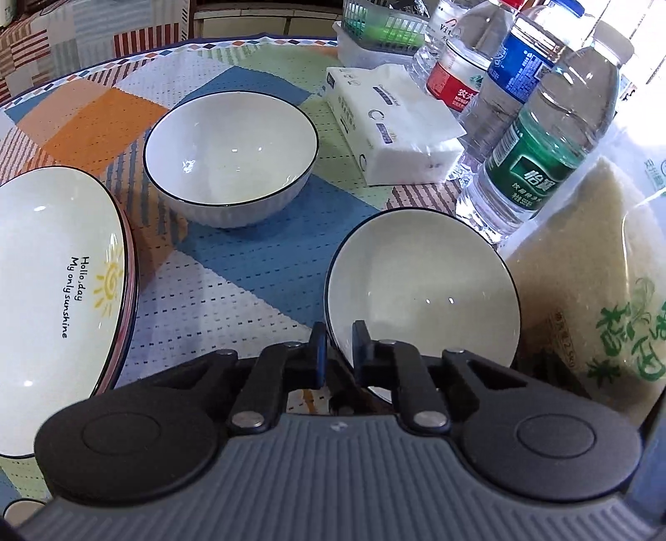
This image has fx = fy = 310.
Which one is less deep in the scene, pixel 194,120 or pixel 328,63? Reply in plain English.
Pixel 194,120 is the nearer one.
What's the depth to pixel 547,220? [cm] Reply in plain English.
Roughly 20.3 cm.
What depth does the camera see pixel 190,233 at? [cm] Reply in plain English.
Roughly 21.1 cm from the viewpoint.
What's the depth to pixel 398,115? [cm] Reply in plain English.
Approximately 25.1 cm.
Now determine: pixel 458,142 or pixel 315,281, which is farther from the camera? Reply in plain English.
Pixel 458,142 is further away.
What is the distance between pixel 458,142 and pixel 315,281, measured point to point? [cm] Reply in plain English.
Somewhere around 18.2 cm.
